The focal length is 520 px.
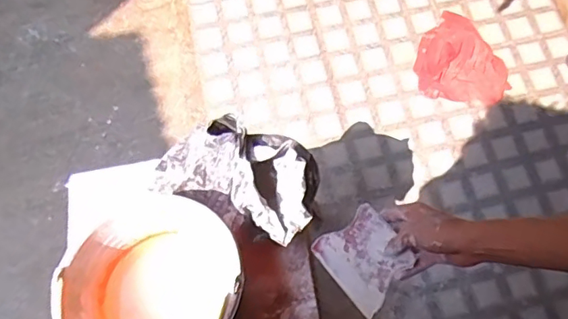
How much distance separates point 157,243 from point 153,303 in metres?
0.103

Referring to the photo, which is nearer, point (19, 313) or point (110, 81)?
point (19, 313)

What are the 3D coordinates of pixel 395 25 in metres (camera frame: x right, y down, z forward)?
(0.362, -0.433, 1.691)

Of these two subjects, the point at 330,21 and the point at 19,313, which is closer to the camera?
the point at 19,313

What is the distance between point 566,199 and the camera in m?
1.405

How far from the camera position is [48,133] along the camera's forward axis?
5.374 ft

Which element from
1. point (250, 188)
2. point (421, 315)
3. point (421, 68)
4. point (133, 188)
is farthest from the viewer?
point (421, 68)

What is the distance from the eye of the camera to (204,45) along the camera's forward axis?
5.576 feet

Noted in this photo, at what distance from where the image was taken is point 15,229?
4.965 ft

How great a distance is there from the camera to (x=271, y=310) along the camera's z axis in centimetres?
95.3

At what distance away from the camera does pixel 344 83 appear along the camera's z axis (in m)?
1.641

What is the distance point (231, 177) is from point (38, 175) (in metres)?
0.886

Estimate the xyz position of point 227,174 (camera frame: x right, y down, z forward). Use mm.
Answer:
(-95, 27, 927)

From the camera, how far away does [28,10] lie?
180.9 centimetres

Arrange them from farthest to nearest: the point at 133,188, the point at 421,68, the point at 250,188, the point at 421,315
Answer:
1. the point at 421,68
2. the point at 421,315
3. the point at 133,188
4. the point at 250,188

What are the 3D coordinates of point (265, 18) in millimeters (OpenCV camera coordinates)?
(-55, -447, 1721)

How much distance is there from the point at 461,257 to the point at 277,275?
0.483 metres

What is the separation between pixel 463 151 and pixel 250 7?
2.675ft

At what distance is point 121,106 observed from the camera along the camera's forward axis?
1.664m

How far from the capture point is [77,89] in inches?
66.89

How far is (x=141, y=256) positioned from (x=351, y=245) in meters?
0.447

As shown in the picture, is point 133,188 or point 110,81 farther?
point 110,81

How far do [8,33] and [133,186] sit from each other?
106.2 cm
